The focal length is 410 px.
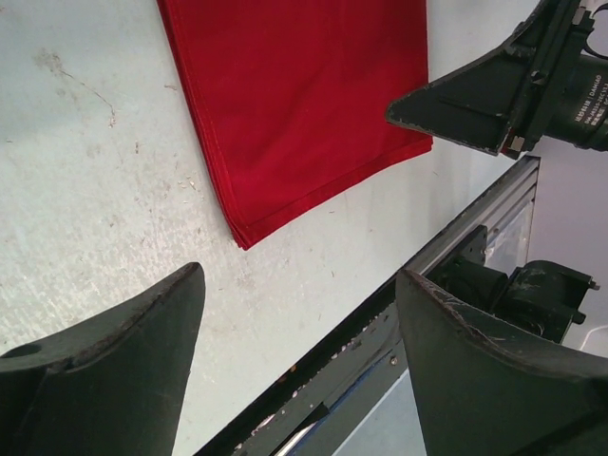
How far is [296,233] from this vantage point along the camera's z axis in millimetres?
315

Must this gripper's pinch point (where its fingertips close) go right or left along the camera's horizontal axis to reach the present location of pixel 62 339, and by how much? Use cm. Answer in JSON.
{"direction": "left", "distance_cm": 4.8}

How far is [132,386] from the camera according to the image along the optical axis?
3.49 inches

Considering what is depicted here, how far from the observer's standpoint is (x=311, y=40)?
275mm

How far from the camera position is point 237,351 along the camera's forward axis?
0.992ft

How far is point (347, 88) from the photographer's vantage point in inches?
12.23

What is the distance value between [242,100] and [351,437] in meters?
0.383

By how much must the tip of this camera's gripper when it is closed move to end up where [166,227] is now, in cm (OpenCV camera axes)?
(-7.8, -1.9, 8.7)

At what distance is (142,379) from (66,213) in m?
0.137

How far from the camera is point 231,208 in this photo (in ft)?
0.846

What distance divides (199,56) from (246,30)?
3.6 centimetres

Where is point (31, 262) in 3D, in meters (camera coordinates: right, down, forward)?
(-0.129, 0.016, 0.192)

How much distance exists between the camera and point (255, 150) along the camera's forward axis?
0.263 metres

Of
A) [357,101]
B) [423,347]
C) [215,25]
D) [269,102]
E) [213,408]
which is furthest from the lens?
[357,101]

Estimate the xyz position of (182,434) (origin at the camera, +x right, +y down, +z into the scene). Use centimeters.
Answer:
(-8.5, 14.5, 28.5)

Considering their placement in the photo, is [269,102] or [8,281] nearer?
[8,281]

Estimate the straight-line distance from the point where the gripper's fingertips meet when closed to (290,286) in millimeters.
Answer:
178

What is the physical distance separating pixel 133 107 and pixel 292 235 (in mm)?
147

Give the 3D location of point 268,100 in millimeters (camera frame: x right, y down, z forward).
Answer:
(-23, -82, 262)

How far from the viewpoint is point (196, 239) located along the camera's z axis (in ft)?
0.829

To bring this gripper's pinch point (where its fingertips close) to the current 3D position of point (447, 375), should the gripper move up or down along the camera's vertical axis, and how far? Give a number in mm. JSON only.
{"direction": "down", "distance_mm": 17}

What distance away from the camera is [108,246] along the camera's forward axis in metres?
0.216

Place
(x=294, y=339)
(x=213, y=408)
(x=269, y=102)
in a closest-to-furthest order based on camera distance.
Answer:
(x=269, y=102) → (x=213, y=408) → (x=294, y=339)

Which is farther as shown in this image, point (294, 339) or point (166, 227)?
point (294, 339)

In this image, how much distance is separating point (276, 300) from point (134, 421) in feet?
0.755

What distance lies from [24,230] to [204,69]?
122 millimetres
